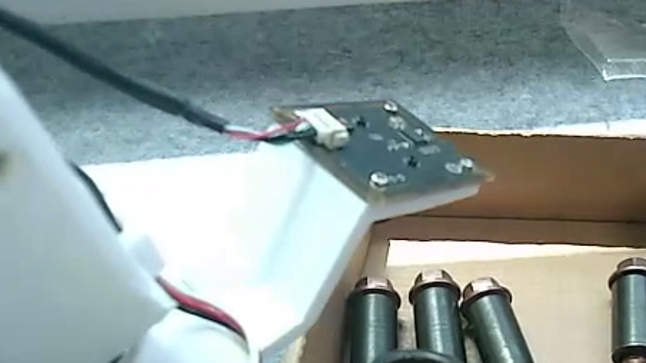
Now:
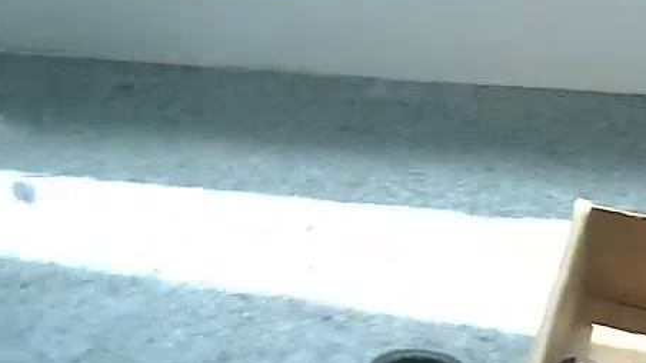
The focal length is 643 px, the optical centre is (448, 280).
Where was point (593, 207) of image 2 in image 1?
hidden
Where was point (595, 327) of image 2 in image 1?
[392, 244]
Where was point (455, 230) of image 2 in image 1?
[249, 171]
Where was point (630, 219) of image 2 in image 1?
hidden
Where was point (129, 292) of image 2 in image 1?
out of view
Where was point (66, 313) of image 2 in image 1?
out of view
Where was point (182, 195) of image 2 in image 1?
out of view
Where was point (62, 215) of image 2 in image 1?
out of view
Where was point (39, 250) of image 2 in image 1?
out of view
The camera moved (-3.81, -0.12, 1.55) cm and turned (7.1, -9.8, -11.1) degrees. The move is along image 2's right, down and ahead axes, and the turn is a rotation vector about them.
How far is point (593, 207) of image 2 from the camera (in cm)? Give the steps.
Match in image 1: hidden, so can't triangulate
Depth ≈ 25.6 cm
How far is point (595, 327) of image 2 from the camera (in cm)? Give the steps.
Match in image 1: (392, 244)
Lens distortion: small
Without the rotation = (392, 244) rotated by (-7.1, 9.8, 11.1) degrees = (502, 324)
Disparity in x = 502 - 595 = -93 px
Pixels from centre = 502 - 448 = 54 px
Depth = (focal length * move right - pixels from centre * move ahead) / disparity = (643 * (-3.81) - 54 * 1.55) / (-93) = (-2449.83 - 83.7) / (-93) = -2533.53 / (-93) = 27.2 cm
